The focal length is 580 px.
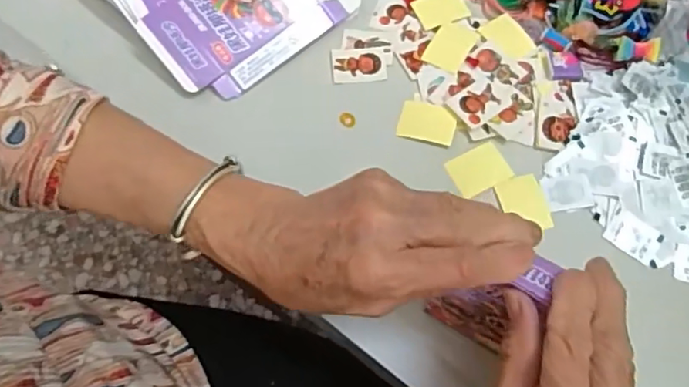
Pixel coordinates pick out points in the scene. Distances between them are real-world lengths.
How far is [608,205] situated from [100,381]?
0.339 m

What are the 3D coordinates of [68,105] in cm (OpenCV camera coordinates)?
(-15.0, -4.9, 31.9)

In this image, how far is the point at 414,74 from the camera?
16.88 inches

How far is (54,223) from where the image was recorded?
3.485ft

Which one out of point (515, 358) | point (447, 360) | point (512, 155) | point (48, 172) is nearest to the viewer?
point (515, 358)

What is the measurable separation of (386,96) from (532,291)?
19.5 cm

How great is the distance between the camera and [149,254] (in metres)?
1.057

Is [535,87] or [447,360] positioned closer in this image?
[447,360]

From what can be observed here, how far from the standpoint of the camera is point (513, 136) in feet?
1.334

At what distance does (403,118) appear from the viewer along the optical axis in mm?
414

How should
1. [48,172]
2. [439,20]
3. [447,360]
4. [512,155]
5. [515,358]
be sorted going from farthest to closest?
[439,20] > [512,155] > [447,360] > [48,172] > [515,358]

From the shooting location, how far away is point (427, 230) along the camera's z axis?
0.266 m

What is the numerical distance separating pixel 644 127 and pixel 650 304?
0.120m

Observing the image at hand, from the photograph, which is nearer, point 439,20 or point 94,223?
point 439,20

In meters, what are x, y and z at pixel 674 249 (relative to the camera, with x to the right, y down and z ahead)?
(0.214, 0.035, 0.373)

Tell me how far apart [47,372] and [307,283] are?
5.84 inches

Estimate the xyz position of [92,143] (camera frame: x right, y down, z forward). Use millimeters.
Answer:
(-134, -28, 314)

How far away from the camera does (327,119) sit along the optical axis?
1.385ft

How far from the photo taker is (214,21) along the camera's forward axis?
420 mm

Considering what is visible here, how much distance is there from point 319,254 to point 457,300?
9.5 centimetres

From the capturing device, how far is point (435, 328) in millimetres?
365

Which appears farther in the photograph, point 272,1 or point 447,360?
point 272,1

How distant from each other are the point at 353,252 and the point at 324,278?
0.020 metres
